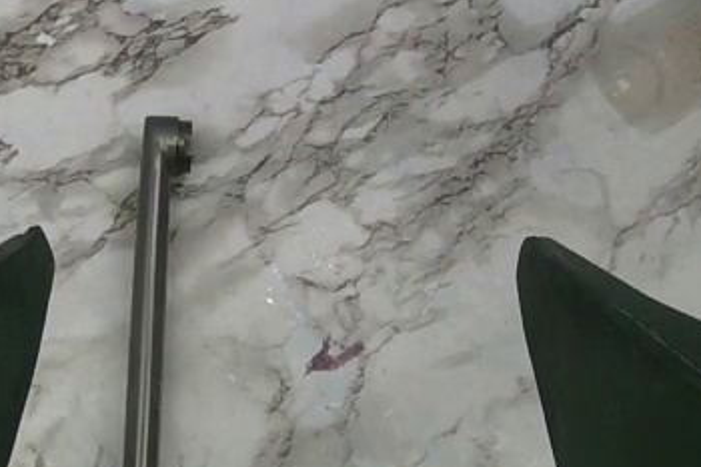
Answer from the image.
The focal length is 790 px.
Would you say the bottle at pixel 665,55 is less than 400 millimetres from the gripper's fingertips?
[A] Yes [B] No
[A] Yes
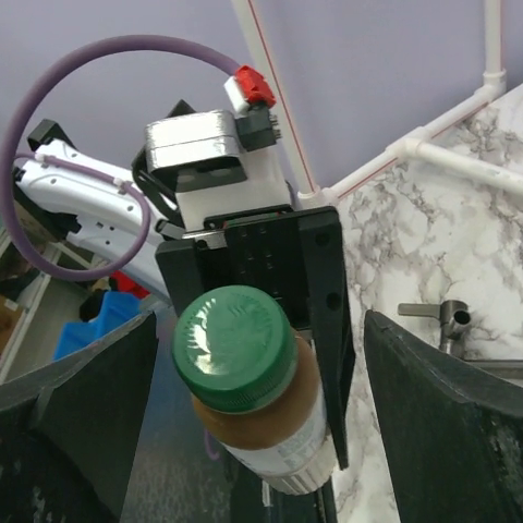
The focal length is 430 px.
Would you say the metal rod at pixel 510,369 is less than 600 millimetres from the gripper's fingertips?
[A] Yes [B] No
[A] Yes
